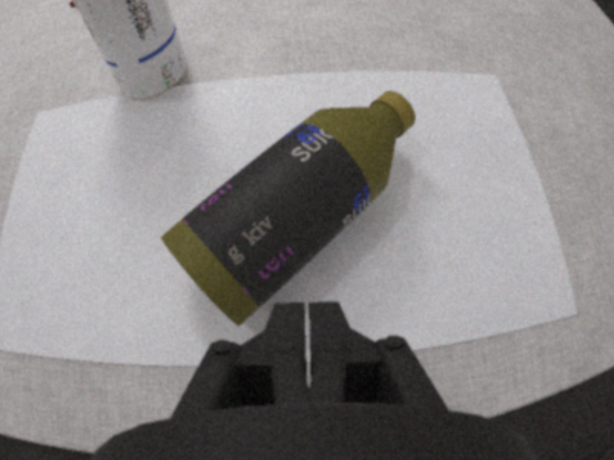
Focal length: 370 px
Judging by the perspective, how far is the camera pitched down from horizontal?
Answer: approximately 69°
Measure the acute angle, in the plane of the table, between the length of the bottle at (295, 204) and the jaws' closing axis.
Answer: approximately 43°
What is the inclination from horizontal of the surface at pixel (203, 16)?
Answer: approximately 0°
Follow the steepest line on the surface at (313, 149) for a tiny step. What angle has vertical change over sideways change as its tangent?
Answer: approximately 3°
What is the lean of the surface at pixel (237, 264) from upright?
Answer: approximately 59°
